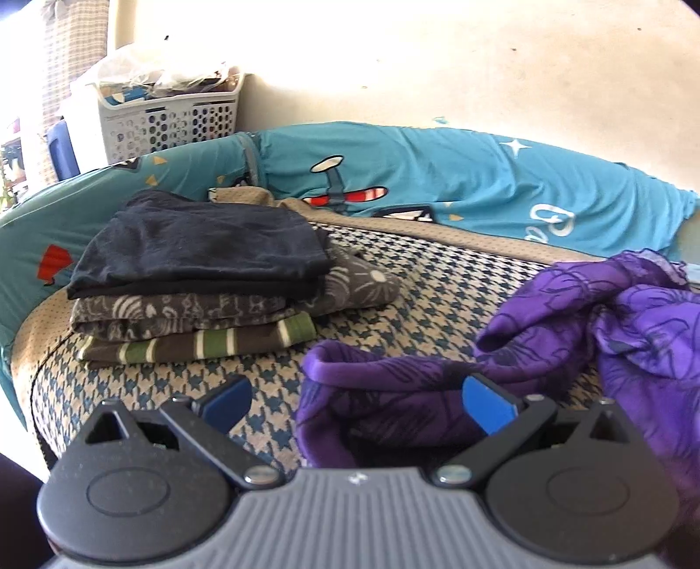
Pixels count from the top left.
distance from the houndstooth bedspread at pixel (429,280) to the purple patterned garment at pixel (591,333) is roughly 20.1 cm
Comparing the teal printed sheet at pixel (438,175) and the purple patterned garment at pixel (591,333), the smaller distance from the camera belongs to the purple patterned garment.
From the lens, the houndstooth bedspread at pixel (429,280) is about 38.7 cm away.
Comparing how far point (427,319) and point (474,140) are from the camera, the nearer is point (427,319).
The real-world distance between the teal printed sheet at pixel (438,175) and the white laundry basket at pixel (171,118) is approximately 52.1 cm.
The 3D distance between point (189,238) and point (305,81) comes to 52.5 cm.
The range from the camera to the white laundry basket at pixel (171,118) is 49.2 cm.
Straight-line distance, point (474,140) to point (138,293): 50.0 cm.
